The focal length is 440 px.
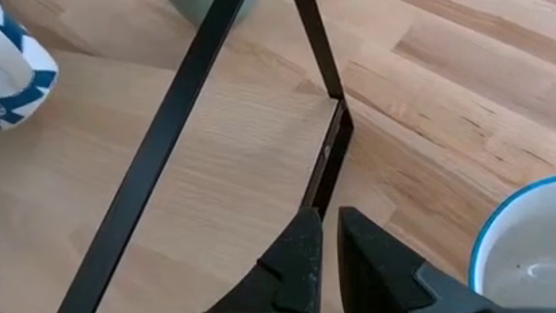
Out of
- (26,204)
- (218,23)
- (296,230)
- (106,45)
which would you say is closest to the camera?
(296,230)

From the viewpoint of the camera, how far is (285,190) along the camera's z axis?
259mm

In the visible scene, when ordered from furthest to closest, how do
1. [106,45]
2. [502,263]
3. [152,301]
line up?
[106,45]
[152,301]
[502,263]

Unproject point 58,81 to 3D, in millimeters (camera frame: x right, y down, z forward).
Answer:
(-181, -62, 362)

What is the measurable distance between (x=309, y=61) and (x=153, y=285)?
0.201 metres

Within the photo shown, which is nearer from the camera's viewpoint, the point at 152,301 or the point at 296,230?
the point at 296,230

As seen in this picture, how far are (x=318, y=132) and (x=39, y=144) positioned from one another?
8.72 inches

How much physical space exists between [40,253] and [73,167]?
63 mm

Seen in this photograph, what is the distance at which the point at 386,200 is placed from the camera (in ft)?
0.931

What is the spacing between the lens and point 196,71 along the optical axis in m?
0.141

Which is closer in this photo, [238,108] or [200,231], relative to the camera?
[200,231]

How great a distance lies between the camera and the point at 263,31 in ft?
1.230

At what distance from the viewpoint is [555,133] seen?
266mm

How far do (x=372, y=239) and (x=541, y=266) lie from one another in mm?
205

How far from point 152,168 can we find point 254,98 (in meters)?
0.159

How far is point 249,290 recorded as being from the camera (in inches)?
2.56

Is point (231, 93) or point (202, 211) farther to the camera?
point (231, 93)

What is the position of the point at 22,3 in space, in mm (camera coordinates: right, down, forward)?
(-299, -179, 512)

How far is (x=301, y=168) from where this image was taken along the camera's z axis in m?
0.261

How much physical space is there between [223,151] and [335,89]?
8.1 cm

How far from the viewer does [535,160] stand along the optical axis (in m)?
0.264

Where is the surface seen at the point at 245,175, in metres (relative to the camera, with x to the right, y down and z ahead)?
(-0.020, 0.012, 0.272)

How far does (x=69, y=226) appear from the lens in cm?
30.0
